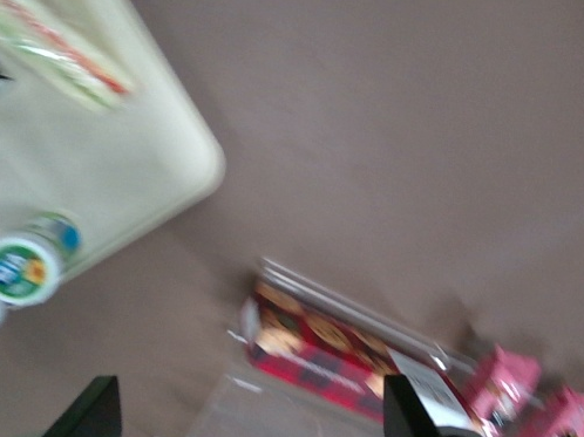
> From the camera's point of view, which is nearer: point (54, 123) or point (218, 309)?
point (54, 123)
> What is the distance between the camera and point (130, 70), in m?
0.390
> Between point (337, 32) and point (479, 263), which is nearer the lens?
point (337, 32)
